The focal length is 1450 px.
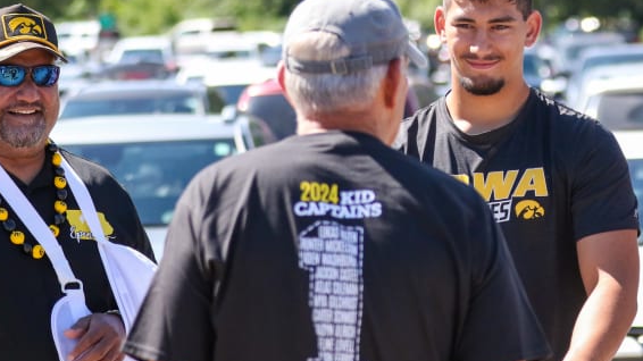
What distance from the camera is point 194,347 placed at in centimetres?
278

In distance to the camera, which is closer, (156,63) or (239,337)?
(239,337)

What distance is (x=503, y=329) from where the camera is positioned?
2.79 metres

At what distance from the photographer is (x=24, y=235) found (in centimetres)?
392

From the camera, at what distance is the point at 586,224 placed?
3895 millimetres

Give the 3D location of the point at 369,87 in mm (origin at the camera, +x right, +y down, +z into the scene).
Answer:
(93, -179, 2808)

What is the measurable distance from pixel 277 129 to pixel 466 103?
31.4ft

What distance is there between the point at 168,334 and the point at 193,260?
0.49 ft

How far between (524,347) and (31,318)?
1.59 meters

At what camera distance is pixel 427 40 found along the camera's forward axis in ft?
125

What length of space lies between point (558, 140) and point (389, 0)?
123 cm

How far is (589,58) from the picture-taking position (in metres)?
21.1

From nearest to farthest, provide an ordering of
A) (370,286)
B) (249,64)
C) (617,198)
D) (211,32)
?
(370,286) → (617,198) → (249,64) → (211,32)

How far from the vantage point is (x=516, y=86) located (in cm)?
414

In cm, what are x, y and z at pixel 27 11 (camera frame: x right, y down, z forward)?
(-85, -49, 417)

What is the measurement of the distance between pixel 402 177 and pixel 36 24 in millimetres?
1721

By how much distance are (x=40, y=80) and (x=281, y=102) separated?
32.4 feet

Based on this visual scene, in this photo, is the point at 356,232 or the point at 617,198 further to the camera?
the point at 617,198

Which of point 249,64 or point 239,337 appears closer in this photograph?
point 239,337

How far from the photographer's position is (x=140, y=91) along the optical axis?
14257 millimetres

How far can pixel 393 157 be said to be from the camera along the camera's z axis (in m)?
2.81

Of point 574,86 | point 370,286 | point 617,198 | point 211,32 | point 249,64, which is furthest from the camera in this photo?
point 211,32

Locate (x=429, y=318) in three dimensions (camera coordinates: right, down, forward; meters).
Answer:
(0.20, 0.26, 2.75)
